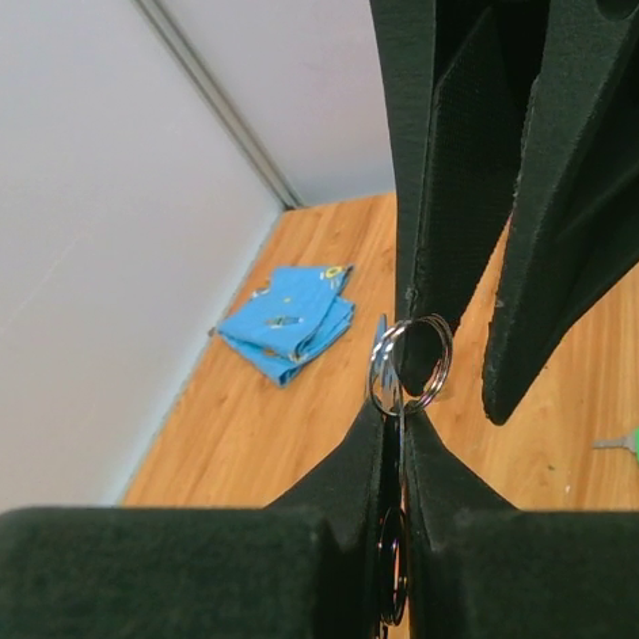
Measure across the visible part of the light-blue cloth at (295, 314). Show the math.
Actual size ~ 19.0 cm
Edge pixels: (250, 360), (344, 266)
Size in the image = sqrt((344 - 250)**2 + (360 - 266)**2) = 133 px
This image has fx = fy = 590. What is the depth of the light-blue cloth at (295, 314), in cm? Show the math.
Depth = focal length * actual size / size in the image = 590 * 19.0 / 133 = 84.3 cm
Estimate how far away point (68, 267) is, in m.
0.74
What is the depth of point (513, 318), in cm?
11.0
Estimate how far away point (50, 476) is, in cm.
71.0
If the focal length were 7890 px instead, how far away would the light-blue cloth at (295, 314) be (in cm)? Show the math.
Depth = focal length * actual size / size in the image = 7890 * 19.0 / 133 = 1127.1 cm
